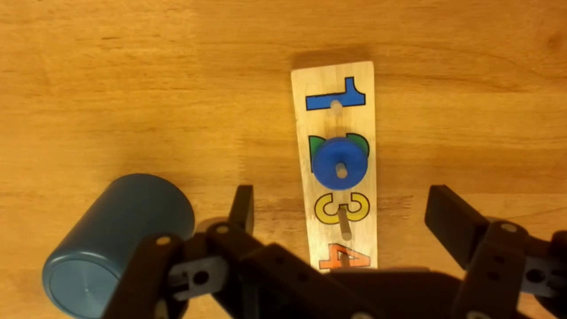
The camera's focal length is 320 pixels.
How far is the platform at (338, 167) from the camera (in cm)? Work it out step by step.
True size ≈ 5.5 cm
Edge pixels: (301, 171), (375, 164)
Size in pixels = sqrt((375 - 301)^2 + (171 - 164)^2) = 74 px
Distance = focal length * true size / size in pixels = 320 * 5.5 / 74 = 23.8 cm
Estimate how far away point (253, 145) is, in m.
0.241
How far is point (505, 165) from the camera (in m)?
0.238
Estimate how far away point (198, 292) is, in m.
0.113
